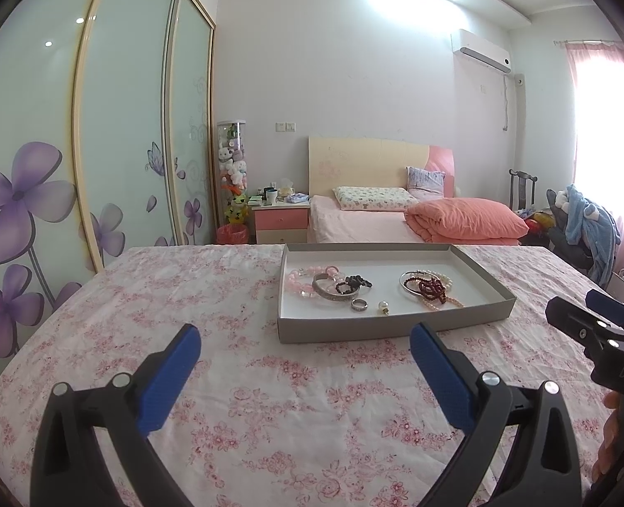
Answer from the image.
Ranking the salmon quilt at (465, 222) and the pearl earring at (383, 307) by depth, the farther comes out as the salmon quilt.
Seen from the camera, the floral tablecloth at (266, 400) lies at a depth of eight inches.
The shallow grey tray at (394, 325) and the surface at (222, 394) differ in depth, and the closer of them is the surface at (222, 394).
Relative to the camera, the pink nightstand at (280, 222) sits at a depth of eighty inches.
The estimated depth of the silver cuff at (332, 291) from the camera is fourteen inches.
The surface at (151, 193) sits forty-five inches from the camera.
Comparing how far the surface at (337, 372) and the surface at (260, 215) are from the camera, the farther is the surface at (260, 215).
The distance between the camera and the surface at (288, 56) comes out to seventy-one inches.
